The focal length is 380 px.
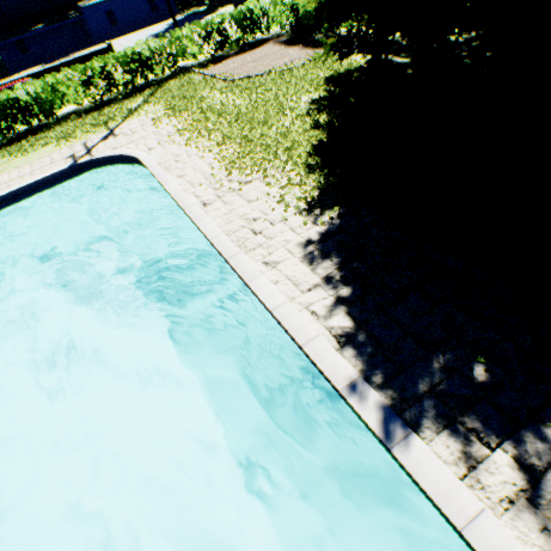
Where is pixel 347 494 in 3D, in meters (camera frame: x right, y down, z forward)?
(1.09, 3.29, 5.85)

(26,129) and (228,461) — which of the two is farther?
(26,129)

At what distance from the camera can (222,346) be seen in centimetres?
891

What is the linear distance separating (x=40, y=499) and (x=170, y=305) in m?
4.96

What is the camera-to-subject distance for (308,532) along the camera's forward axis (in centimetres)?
562

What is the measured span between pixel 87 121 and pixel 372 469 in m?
17.6

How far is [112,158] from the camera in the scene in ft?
42.3

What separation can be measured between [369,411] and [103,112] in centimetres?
1813

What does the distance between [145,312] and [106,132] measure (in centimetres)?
858

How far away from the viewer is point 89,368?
9.59 m

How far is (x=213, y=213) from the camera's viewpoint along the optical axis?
8317 mm

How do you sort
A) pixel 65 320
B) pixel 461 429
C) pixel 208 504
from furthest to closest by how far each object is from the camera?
pixel 65 320 > pixel 208 504 > pixel 461 429

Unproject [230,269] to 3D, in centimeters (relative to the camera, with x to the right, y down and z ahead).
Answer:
(-89, -13, 755)

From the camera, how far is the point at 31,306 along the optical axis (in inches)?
499

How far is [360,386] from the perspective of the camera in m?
4.46

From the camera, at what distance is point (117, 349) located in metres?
9.84

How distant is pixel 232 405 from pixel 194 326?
2.72 metres

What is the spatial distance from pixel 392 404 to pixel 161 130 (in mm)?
12527

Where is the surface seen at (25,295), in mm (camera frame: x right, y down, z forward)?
(-8626, 684, 13343)

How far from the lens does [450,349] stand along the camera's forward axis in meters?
4.57

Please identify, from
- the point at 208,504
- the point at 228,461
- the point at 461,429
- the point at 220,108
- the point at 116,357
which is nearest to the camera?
the point at 461,429

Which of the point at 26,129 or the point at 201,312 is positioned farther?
the point at 26,129

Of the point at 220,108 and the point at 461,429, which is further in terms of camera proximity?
the point at 220,108
